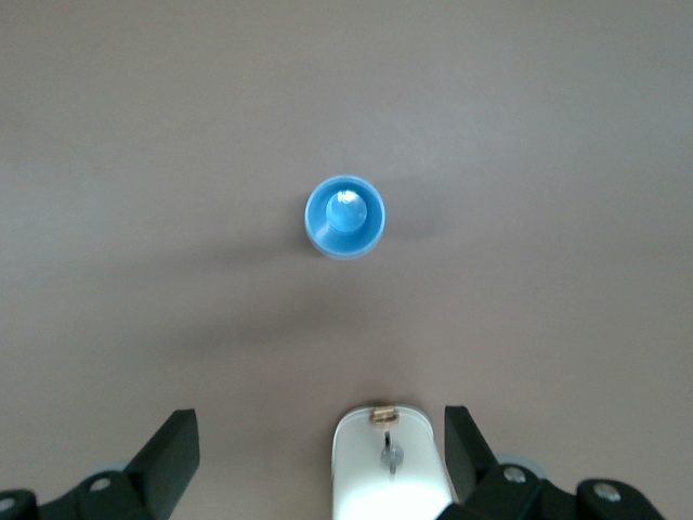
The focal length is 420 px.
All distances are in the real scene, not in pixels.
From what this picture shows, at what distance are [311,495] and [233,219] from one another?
0.41 meters

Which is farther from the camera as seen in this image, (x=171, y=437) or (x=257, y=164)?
(x=257, y=164)

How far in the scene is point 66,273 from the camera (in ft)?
1.82

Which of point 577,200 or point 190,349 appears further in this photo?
point 190,349

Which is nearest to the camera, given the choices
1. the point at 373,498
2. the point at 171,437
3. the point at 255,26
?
the point at 171,437

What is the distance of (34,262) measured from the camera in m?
0.55

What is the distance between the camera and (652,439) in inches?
22.79

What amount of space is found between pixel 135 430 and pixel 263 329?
243mm

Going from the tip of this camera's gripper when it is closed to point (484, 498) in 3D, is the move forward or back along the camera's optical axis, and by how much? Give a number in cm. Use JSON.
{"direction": "back", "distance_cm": 6.8}

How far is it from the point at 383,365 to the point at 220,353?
0.22 m

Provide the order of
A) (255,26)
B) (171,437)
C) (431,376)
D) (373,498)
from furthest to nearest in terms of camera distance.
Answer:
(431,376) > (255,26) > (373,498) > (171,437)

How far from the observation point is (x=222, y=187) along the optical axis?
533 millimetres

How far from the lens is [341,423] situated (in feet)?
1.88

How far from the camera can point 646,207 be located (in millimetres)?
526

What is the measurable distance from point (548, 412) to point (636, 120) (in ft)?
1.29

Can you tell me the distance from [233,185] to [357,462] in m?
0.37

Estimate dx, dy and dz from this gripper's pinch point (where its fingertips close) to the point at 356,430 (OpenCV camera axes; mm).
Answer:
(21, 159, 377)

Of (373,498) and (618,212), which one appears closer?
(373,498)

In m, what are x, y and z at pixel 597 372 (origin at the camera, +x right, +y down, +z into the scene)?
(0.337, 0.150, 0.564)

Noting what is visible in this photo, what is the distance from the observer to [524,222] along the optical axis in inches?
20.96

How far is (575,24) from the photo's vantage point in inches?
19.37

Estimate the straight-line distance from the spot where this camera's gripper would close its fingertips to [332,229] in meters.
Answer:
0.36

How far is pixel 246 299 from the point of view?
55.7 cm

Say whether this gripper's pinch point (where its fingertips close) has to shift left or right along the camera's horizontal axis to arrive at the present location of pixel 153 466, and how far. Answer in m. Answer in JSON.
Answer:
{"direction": "left", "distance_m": 0.044}

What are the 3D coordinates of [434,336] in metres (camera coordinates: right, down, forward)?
(0.114, 0.100, 0.560)

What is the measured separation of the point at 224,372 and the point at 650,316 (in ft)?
1.89

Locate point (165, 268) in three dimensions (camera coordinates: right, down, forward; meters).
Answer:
(-0.243, 0.009, 0.552)
